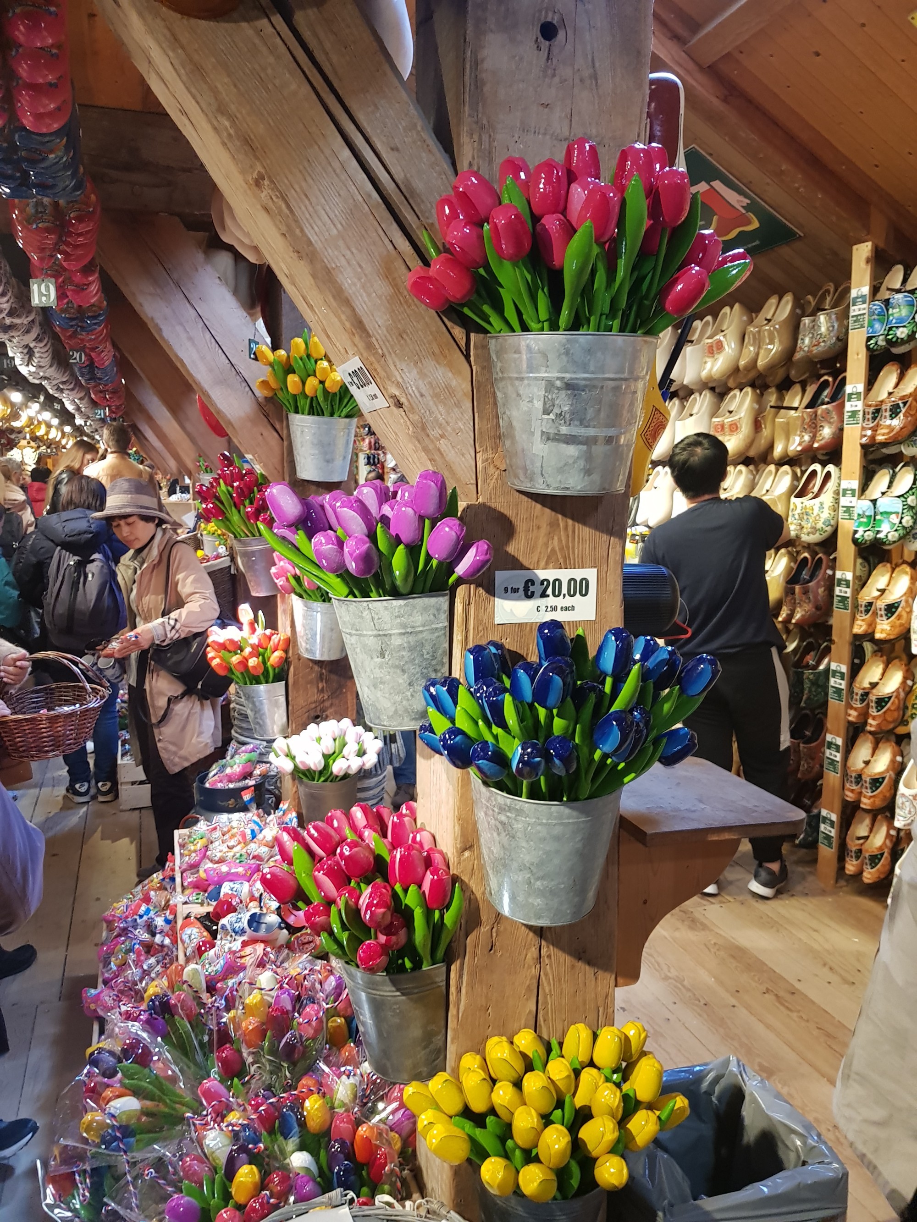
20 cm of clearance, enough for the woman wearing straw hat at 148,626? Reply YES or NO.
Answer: NO
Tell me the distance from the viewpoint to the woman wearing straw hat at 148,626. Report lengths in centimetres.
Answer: It's about 421 cm away.
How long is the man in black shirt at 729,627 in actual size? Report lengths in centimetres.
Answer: Somewhere around 176 cm.
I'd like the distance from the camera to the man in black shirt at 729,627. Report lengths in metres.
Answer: 4.25 m, roughly.
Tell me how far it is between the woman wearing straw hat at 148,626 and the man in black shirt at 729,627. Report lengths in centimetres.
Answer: Roughly 218 cm.
